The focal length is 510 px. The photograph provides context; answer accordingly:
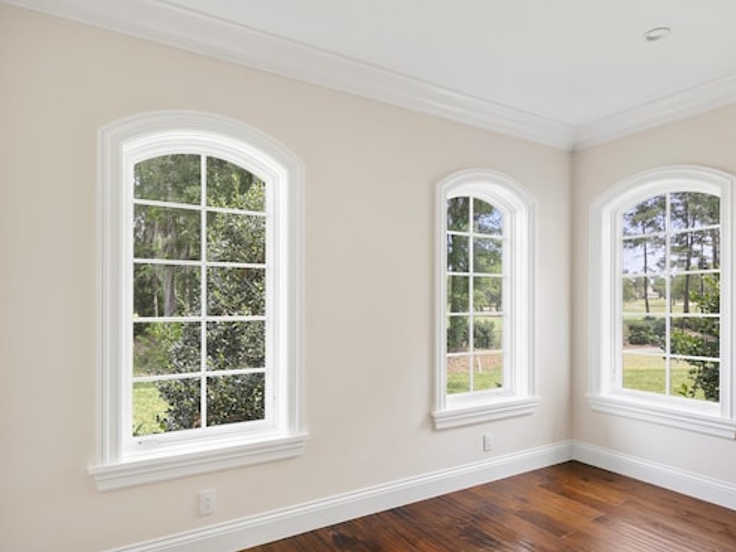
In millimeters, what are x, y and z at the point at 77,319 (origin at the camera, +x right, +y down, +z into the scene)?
(-1346, 202, 2386)

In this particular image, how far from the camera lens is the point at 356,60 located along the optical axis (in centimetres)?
307

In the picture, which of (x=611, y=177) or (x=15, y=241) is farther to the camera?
(x=611, y=177)

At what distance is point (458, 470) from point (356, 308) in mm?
1441

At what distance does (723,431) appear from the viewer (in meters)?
3.31

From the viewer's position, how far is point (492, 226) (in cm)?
407

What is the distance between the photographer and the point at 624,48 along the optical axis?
9.52 ft

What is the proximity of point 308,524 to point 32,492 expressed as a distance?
1421 mm

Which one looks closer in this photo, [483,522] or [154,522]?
[154,522]

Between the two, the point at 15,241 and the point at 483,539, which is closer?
the point at 15,241

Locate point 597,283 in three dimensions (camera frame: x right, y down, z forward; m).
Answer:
(1.86, 0.06, 4.16)

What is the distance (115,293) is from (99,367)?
1.15 ft

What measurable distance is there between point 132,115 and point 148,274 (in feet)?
2.58

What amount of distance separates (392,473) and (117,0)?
302 cm

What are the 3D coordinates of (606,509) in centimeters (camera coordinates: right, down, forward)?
(153, 150, 327)

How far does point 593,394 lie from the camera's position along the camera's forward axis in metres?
4.14

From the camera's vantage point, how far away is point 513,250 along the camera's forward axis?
415cm

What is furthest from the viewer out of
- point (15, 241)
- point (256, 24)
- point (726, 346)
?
point (726, 346)

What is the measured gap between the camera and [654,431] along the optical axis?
372 centimetres

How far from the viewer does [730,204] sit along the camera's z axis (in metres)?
3.33

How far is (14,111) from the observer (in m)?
2.28

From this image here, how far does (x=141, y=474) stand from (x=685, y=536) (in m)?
2.99

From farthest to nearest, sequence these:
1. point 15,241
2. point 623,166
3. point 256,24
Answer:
point 623,166 → point 256,24 → point 15,241
